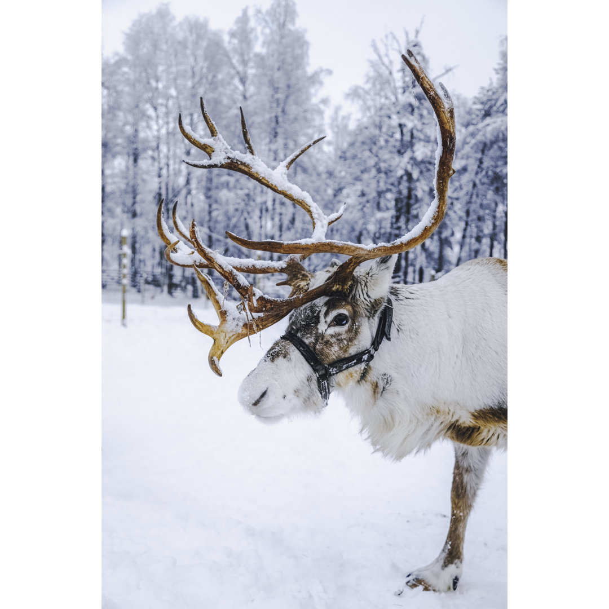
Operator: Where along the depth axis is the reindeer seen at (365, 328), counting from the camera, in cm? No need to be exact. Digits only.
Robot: 135
